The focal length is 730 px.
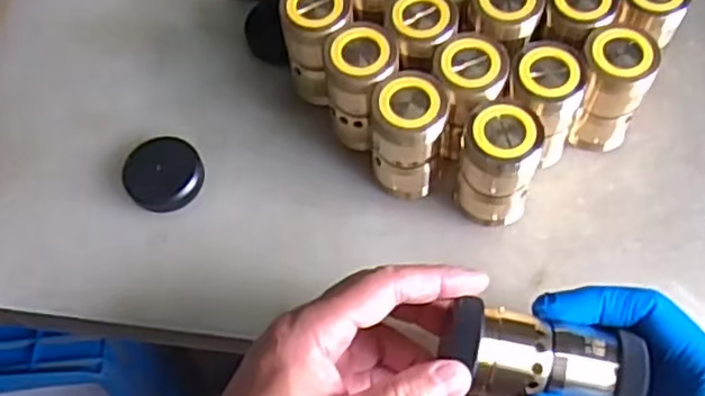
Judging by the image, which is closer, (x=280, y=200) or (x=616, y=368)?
(x=616, y=368)

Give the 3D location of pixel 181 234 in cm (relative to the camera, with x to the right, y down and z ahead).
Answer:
(-9.8, 2.1, 42.4)

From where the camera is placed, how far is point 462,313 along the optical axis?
31.9 centimetres

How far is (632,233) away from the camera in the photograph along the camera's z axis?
409 millimetres

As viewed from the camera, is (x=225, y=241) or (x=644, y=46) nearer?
(x=644, y=46)

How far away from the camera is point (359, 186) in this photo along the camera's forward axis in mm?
437

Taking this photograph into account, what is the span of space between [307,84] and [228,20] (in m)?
0.089

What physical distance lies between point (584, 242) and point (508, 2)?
0.140 meters

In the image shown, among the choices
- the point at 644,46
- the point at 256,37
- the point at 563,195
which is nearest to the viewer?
the point at 644,46

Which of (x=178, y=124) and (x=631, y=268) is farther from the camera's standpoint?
(x=178, y=124)

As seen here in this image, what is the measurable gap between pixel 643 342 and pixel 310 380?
147 millimetres

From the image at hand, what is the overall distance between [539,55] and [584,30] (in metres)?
0.038

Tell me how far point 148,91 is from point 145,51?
1.26 inches

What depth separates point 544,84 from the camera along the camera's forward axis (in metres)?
0.379

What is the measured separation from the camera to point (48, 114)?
0.461m

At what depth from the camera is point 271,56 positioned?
0.473 meters

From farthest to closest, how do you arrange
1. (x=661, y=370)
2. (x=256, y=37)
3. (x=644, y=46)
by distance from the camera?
(x=256, y=37)
(x=644, y=46)
(x=661, y=370)

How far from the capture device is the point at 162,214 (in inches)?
16.78

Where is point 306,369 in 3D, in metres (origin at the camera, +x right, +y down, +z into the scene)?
(-0.018, 0.068, 0.288)

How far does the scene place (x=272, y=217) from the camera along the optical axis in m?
0.428

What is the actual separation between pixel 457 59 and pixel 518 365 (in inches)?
6.44

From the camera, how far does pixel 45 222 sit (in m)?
0.431

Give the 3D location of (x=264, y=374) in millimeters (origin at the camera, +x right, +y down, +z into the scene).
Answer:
(-34, 69, 287)
